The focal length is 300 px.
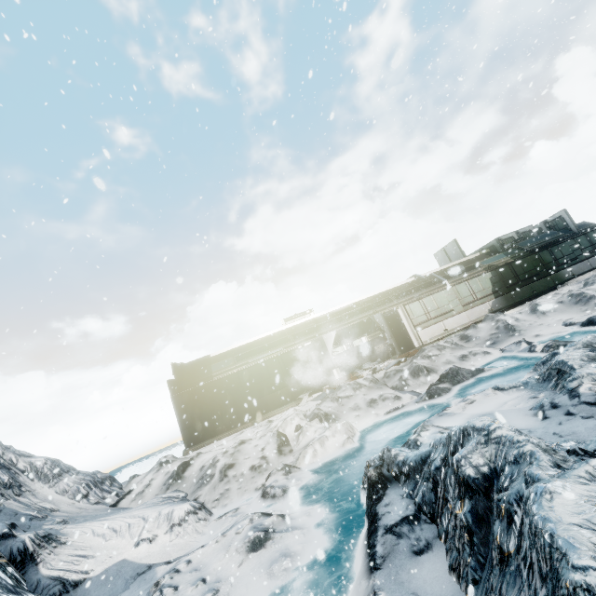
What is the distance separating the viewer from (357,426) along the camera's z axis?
10.5 metres

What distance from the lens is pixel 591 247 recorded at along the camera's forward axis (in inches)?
847

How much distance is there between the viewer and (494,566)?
8.97 feet

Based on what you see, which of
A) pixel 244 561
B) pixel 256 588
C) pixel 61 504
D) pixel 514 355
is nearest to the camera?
pixel 256 588

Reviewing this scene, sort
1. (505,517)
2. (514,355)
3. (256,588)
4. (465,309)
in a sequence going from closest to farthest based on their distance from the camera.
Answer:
(505,517)
(256,588)
(514,355)
(465,309)

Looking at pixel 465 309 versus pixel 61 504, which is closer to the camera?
pixel 61 504

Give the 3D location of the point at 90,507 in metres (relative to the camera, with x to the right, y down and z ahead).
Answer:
(-6.70, 6.79, 9.63)

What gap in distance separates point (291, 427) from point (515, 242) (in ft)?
75.2

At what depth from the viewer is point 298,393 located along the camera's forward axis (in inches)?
645

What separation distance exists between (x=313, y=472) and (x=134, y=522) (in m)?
4.73

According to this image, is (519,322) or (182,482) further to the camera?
(519,322)

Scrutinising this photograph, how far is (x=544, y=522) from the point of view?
2062 mm

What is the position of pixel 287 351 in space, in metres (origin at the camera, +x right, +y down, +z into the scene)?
(-0.61, 3.04, 16.94)

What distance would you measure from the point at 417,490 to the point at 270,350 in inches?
527

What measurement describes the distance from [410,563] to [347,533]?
1980 millimetres

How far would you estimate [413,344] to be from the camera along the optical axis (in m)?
18.1

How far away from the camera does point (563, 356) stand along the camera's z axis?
7.40 meters

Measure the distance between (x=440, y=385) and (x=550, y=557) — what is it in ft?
32.4

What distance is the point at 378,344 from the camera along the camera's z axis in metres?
26.4

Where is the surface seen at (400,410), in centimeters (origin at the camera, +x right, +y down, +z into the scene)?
(361, 394, 1047)

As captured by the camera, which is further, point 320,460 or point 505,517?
point 320,460

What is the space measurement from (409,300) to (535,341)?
24.2 feet

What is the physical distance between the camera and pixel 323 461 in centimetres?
873
